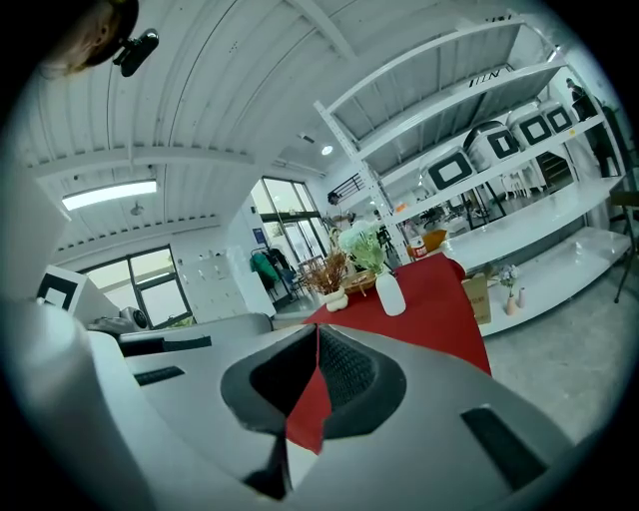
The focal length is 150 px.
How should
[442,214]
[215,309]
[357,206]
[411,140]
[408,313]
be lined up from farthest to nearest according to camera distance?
1. [357,206]
2. [442,214]
3. [215,309]
4. [411,140]
5. [408,313]

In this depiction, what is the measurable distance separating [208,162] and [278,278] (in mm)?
2528

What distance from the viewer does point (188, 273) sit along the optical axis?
2.037m

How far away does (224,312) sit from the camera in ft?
7.501

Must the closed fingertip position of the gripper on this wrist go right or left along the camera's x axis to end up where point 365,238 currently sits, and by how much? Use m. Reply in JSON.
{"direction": "right", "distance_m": 0.130}

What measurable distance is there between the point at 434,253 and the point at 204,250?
3723mm

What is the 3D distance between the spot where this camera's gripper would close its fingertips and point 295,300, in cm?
359.0

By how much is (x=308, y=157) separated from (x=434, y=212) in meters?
5.148

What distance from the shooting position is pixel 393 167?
1113 mm

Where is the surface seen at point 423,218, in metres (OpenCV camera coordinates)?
(3.623, -1.243, 4.610)

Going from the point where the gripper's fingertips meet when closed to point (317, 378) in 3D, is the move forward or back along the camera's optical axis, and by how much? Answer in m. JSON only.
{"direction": "forward", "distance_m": 0.158}

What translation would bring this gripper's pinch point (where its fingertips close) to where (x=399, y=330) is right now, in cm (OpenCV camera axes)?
(18.9, 12.4, 19.4)

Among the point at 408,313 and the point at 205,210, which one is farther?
the point at 205,210

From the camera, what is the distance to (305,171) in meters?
5.933

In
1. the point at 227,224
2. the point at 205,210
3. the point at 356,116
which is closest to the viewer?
the point at 356,116

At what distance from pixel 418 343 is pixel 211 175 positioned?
2.873 meters

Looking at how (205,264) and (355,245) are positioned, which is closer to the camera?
(355,245)

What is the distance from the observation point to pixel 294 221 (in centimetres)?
520.3

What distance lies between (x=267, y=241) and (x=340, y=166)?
16.119 ft

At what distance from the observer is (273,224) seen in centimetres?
448.5

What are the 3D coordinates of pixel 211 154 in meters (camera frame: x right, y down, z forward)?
(-1.373, -1.254, 1.453)

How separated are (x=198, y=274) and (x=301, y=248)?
10.751ft

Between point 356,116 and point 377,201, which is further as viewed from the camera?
point 356,116

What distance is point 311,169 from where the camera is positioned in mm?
5915

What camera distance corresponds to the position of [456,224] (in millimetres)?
2371

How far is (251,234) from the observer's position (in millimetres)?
3644

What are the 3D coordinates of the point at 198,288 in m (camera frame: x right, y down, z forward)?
(-2.037, 0.592, 2.089)
